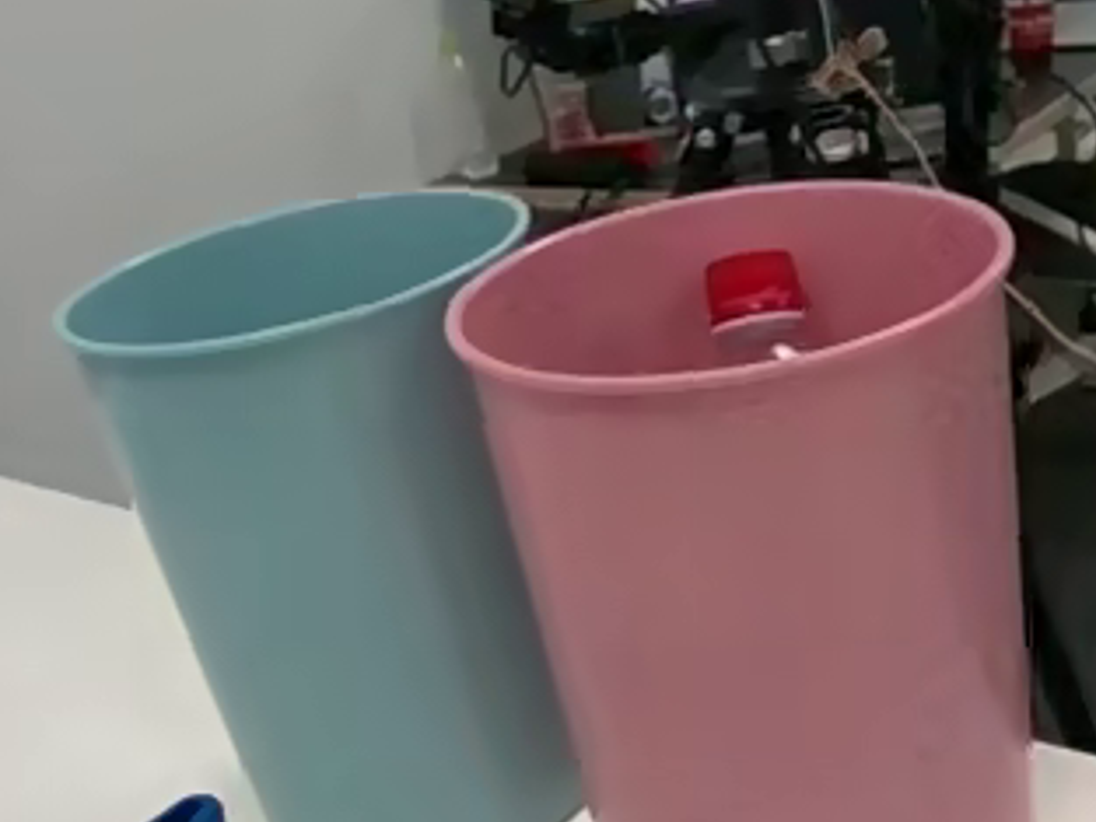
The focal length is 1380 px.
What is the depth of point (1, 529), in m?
0.858
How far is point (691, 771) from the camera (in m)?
0.389
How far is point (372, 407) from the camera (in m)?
0.426
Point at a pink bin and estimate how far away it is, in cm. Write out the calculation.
Position in the image: (793, 676)
Endpoints: (541, 609), (1017, 589)
Size in the image = √((1017 − 541)² + (609 − 589)²) = 476 px
Physical size ≈ 13.7 cm
Depth = focal length × physical size / size in the image = 1380 × 13.7 / 476 = 39.7 cm
